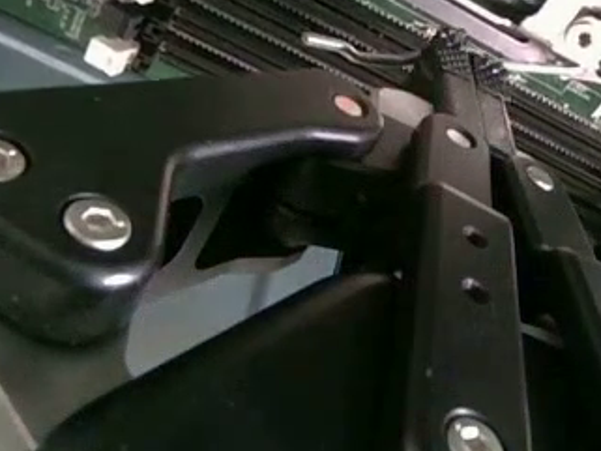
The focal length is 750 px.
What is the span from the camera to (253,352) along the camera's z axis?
2.90 inches

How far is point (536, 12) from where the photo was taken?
0.525 feet

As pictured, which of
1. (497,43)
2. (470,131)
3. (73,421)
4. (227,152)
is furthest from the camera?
(497,43)

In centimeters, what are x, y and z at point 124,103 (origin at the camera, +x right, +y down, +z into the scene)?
(-2.1, -1.5, 9.1)

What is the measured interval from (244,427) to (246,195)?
47mm

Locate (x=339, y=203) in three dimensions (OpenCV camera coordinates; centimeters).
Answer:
(0.6, -0.3, 11.0)

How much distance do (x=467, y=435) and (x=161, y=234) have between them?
0.116ft

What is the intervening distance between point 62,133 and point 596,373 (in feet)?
0.208

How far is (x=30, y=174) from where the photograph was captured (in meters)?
0.076

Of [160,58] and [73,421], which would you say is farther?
[160,58]

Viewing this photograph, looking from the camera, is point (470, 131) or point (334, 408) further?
point (470, 131)

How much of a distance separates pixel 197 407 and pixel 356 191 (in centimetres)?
5.0

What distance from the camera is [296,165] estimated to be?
0.347ft

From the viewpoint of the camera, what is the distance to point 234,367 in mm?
72

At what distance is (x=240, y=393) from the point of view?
0.069 metres

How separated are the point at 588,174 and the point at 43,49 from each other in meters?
0.142

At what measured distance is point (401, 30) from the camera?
17.3 cm

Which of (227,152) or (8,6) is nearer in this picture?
(227,152)

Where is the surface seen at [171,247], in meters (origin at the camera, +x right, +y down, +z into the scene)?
(-0.016, 0.003, 0.097)

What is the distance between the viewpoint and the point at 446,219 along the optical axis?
91 mm

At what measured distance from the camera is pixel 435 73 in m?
0.141

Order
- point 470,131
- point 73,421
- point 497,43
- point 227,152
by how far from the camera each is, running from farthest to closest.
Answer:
point 497,43, point 470,131, point 227,152, point 73,421
